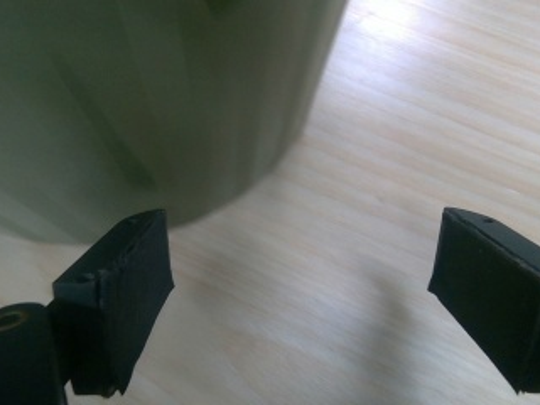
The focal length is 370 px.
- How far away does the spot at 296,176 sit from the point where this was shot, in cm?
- 14 centimeters
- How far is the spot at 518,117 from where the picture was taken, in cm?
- 16 centimeters
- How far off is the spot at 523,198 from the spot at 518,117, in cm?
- 4 centimeters
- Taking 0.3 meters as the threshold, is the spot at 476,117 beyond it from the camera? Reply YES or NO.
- NO
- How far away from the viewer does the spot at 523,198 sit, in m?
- 0.14 meters
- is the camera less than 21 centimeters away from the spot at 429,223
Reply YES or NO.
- YES
